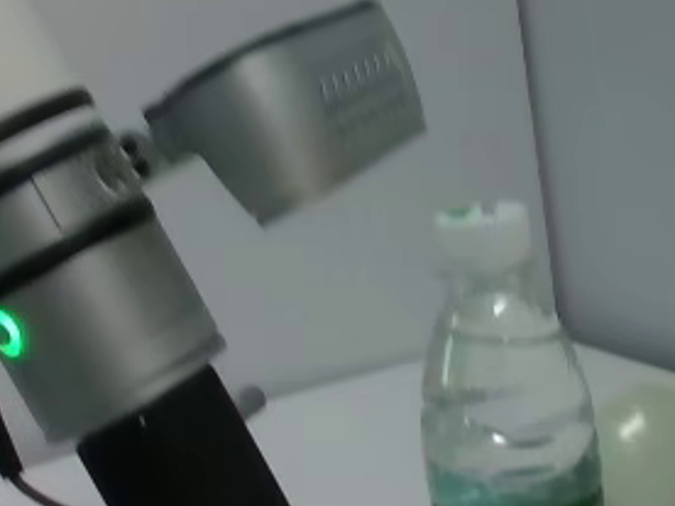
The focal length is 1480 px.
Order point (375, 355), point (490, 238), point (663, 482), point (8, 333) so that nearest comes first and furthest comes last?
1. point (8, 333)
2. point (490, 238)
3. point (663, 482)
4. point (375, 355)

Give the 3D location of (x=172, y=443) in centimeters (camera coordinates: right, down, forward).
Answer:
(-4.4, 5.1, 39.6)

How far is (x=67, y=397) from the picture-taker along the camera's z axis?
390mm

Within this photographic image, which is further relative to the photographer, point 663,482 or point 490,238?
point 663,482

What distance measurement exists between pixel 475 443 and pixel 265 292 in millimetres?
478

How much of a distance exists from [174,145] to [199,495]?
9.5 centimetres

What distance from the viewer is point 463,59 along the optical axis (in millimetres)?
971

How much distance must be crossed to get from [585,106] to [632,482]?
0.354 m

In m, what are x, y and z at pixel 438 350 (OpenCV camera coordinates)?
(0.034, 0.033, 0.494)

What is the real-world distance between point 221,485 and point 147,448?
0.89 inches

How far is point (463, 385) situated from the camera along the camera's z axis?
0.485 meters

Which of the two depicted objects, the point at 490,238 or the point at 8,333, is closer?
the point at 8,333

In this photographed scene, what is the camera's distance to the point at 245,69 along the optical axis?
0.390m

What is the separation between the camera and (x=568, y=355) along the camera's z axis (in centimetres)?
49.3

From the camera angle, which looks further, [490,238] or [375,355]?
[375,355]

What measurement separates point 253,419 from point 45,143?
55.1 centimetres

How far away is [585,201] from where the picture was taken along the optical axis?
3.159ft

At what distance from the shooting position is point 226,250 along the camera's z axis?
3.071 ft

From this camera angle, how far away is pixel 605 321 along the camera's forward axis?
97.6cm

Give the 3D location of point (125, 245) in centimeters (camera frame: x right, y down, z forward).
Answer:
(-5.6, -0.2, 39.6)

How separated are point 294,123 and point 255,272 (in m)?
0.558

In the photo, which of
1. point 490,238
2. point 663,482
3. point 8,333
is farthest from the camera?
point 663,482

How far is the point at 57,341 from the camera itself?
38.8 cm
